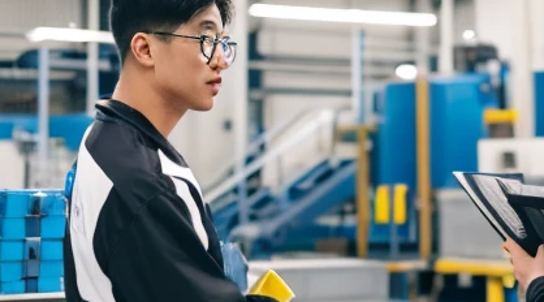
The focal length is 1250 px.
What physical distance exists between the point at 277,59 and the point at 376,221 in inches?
278

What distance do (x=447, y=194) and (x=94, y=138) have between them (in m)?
6.67

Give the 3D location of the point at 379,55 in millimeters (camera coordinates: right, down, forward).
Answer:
(1699, -1514, 19741)

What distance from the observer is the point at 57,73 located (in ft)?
29.9

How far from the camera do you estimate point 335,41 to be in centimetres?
1900

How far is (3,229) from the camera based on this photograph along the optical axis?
13.9ft

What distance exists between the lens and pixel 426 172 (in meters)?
9.87

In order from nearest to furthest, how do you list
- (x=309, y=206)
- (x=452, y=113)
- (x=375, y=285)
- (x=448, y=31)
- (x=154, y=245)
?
1. (x=154, y=245)
2. (x=375, y=285)
3. (x=452, y=113)
4. (x=309, y=206)
5. (x=448, y=31)

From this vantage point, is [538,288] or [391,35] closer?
[538,288]

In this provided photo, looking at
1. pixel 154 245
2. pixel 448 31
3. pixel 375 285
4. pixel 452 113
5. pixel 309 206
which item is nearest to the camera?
pixel 154 245

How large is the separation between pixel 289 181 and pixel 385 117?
159 inches

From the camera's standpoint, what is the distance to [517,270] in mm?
2248

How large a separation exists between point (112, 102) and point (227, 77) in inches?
493

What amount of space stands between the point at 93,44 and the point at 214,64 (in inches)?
251

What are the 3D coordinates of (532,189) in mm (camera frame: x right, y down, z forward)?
(474, 70, 2254)

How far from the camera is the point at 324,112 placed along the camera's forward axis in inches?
659

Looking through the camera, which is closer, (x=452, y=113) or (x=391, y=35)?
(x=452, y=113)

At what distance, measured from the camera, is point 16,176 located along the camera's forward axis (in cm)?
948

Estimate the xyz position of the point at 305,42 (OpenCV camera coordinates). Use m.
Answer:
(0.49, -1.61, 18.57)

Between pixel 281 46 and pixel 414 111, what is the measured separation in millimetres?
6634

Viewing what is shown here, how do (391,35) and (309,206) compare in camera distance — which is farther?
(391,35)

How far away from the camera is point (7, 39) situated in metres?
8.07

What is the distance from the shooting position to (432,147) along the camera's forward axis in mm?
12003
